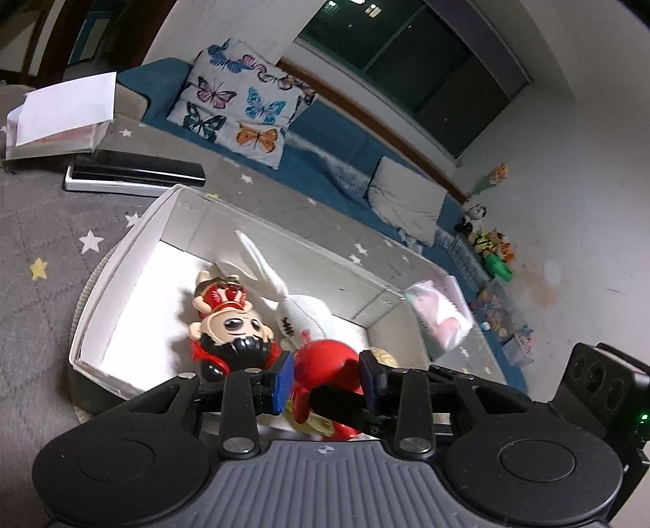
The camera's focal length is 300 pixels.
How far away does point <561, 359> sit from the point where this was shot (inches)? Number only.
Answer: 61.0
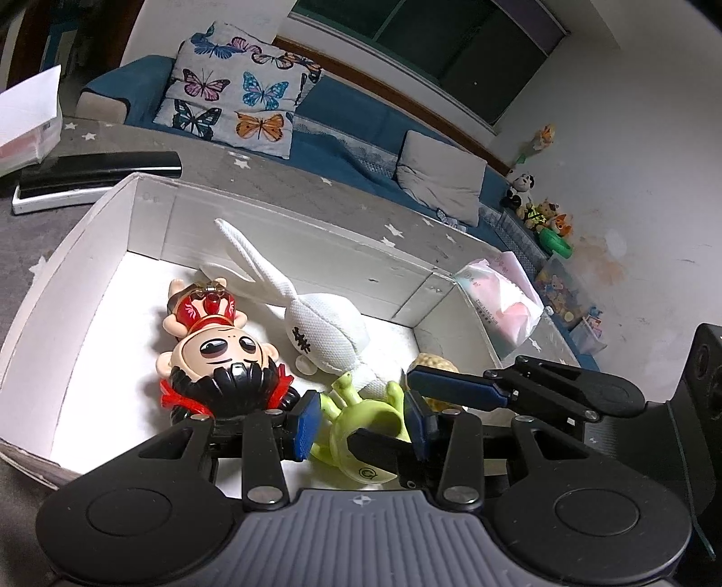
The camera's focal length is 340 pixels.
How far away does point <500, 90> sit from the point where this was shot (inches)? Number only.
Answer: 90.7
